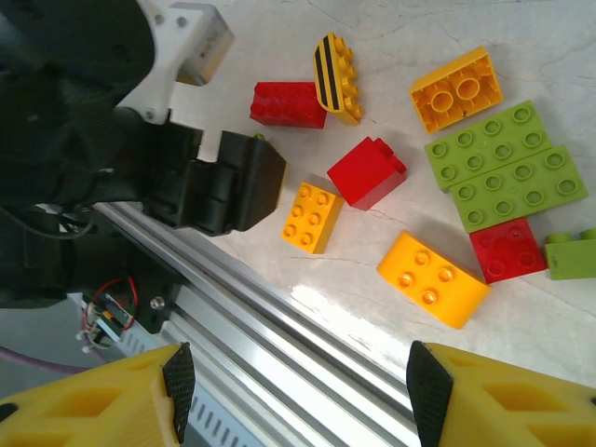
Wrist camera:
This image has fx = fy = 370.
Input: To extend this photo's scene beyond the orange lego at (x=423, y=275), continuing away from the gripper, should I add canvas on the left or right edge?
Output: right
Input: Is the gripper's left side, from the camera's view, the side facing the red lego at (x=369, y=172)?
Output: no
